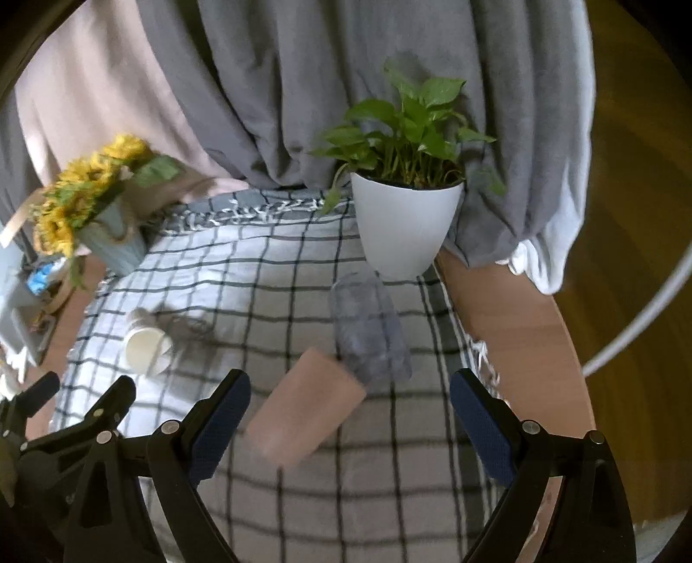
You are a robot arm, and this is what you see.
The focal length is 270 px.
Q1. Give me the depth of the point at [509, 195]. Measure in inches. No need to be exact.
A1. 11

Q2. Could you check which is nearer to the camera, the point at [280, 199] or the point at [420, 456]?
A2. point at [420, 456]

Q3. Compare the depth of the point at [367, 299] and the point at [506, 431]. Which is farther?
A3. point at [367, 299]

Q4. Going by depth from the camera, is the point at [488, 248] the nearer one relative to the point at [286, 391]? Reply YES or NO.
A4. NO

